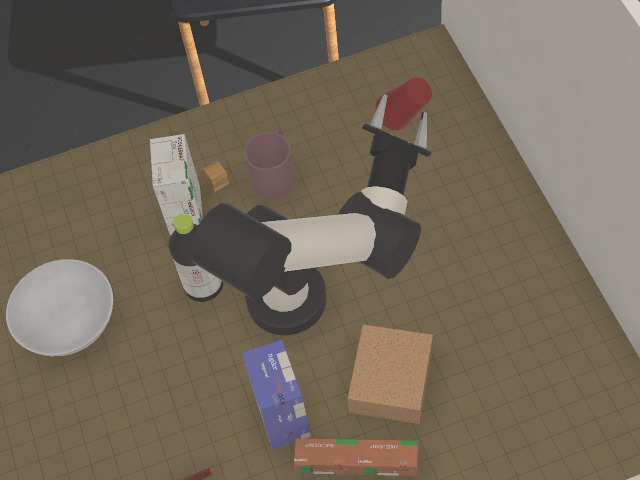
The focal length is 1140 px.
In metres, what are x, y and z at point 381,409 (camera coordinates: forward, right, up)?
(1.809, 0.097, -0.268)

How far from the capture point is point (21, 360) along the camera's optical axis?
6.371 feet

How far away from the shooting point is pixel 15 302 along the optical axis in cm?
194.6

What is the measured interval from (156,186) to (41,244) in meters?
0.29

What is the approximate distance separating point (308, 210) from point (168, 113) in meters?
1.41

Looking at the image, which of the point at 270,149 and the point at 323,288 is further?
the point at 270,149

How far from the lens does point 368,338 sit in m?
1.85

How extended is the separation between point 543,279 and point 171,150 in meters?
0.67

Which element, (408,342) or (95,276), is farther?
(95,276)

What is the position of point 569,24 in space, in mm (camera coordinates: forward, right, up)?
(1670, 365, 315)

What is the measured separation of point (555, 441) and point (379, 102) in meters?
0.65

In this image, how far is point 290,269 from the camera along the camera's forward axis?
1.75m

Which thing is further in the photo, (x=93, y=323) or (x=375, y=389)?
(x=93, y=323)

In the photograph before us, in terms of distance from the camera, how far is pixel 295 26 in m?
3.50

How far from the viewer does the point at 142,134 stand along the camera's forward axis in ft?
7.13

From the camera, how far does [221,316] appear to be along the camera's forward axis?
1.96 meters

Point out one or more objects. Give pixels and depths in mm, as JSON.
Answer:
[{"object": "block", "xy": [216, 176], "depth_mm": 2063}]

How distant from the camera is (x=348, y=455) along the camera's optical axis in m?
1.77
